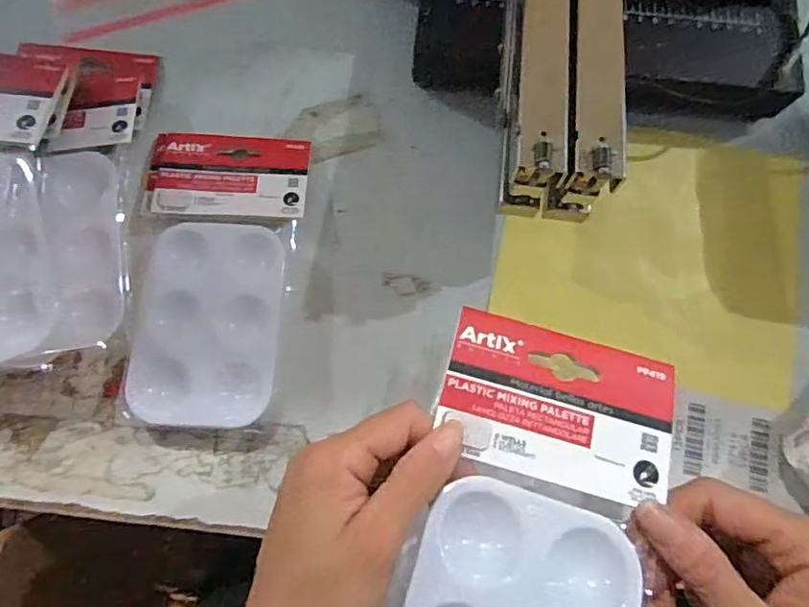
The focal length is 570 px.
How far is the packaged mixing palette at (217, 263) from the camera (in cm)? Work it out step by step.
Edge pixels: (230, 135), (201, 431)
True span: about 19.0 cm
Span in pixels = sqrt((230 - 201)^2 + (431 - 135)^2) = 297 px
Depth = focal length * true span / span in pixels = 570 * 19.0 / 297 = 36.5 cm
